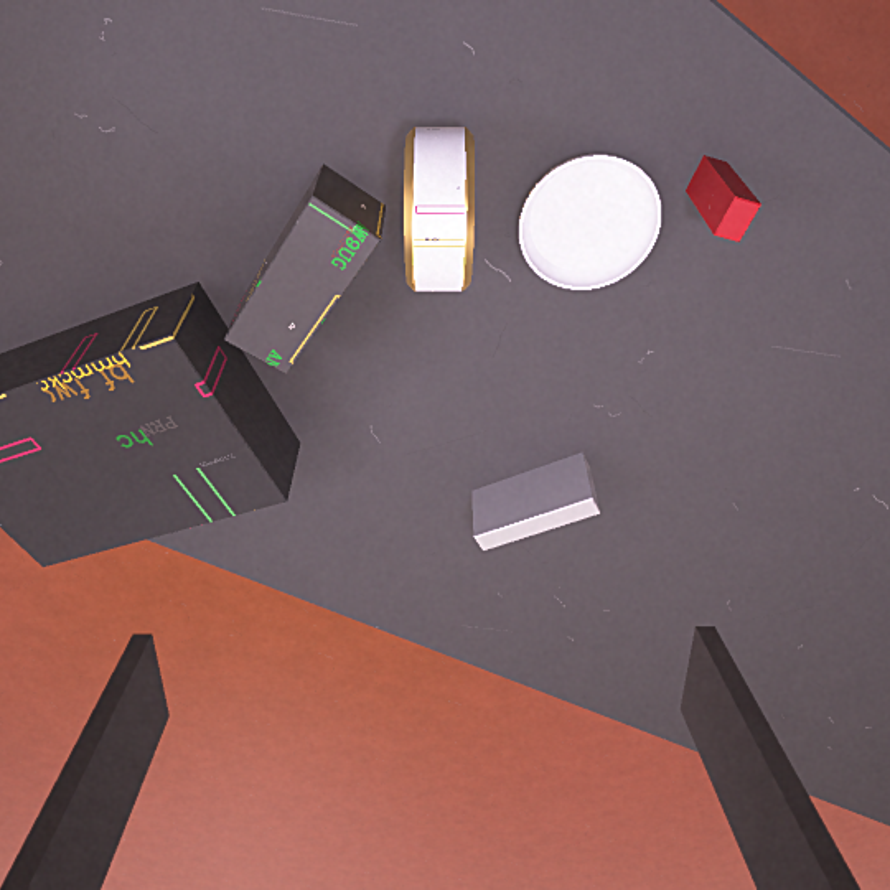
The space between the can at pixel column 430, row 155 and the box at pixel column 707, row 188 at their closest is 12.7cm.
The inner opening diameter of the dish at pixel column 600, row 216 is 7.9cm.
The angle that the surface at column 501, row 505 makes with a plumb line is 0 deg.
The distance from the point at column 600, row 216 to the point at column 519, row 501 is 21.7cm.
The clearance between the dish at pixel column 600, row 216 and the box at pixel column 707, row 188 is 1.7cm.
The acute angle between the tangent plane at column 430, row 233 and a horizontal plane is 9 deg.
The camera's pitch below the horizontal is 50 deg.
